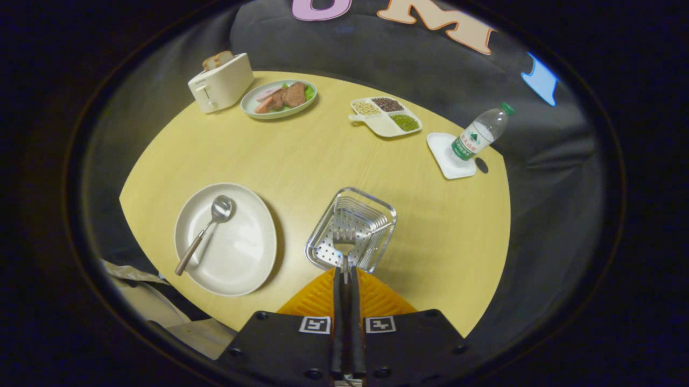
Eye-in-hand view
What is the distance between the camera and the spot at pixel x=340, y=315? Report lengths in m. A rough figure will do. Roughly 0.07 metres.
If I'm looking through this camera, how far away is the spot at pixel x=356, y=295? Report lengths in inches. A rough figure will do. Roughly 4 inches.
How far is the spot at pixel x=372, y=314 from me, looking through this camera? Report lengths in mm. Roughly 76 millimetres.
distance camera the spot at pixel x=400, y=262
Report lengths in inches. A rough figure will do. Roughly 11 inches.
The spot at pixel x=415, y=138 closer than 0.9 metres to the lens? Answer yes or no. Yes.
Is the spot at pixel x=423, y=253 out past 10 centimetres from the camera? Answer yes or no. Yes.
